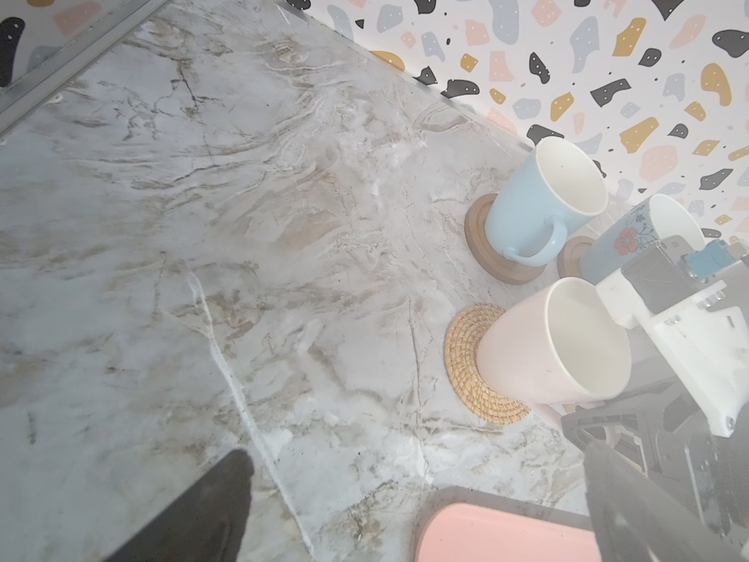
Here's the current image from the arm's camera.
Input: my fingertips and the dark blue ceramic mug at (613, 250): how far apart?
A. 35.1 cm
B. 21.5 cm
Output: A
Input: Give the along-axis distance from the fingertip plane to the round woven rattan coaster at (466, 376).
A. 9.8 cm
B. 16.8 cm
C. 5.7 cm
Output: B
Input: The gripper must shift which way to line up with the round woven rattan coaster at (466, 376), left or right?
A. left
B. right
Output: B
